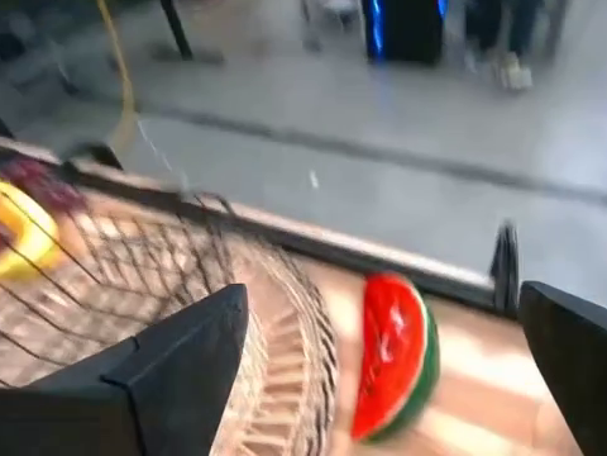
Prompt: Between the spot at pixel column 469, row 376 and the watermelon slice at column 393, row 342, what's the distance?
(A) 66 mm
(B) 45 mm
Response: A

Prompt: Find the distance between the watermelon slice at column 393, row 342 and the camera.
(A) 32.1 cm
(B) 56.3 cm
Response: A

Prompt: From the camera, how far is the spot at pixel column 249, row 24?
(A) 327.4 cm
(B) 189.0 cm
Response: A

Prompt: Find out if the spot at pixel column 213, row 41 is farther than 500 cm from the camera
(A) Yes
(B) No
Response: B

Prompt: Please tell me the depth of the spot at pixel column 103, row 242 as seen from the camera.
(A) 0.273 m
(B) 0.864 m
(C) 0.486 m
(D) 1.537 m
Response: C

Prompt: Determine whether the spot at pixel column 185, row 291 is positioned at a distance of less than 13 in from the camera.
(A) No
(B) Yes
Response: A

